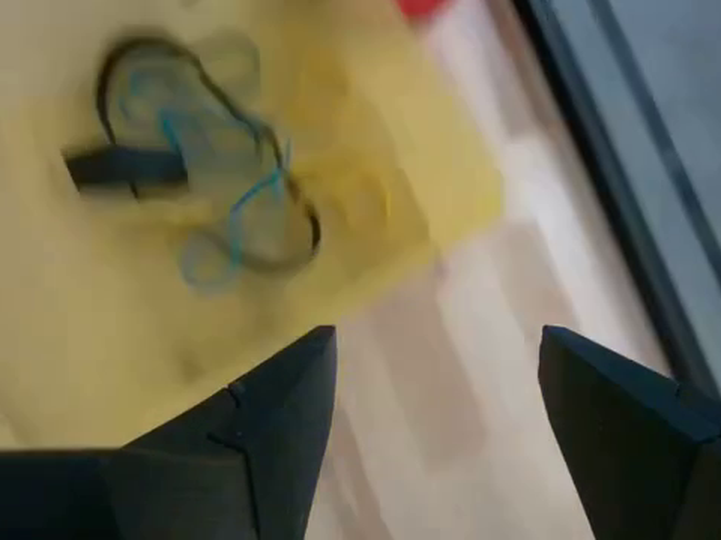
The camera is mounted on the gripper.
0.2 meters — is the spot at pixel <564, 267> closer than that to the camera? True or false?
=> False.
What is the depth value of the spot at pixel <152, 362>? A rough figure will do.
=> 0.25 meters.
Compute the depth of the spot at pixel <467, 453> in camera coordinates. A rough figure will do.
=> 0.27 meters.
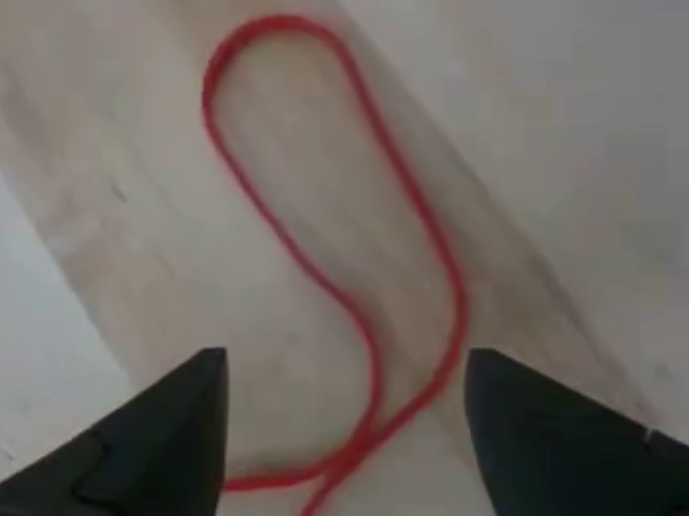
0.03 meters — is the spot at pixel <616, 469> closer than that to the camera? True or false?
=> False.
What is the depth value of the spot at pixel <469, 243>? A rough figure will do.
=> 0.12 meters.
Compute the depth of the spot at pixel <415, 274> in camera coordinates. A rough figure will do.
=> 0.12 meters.
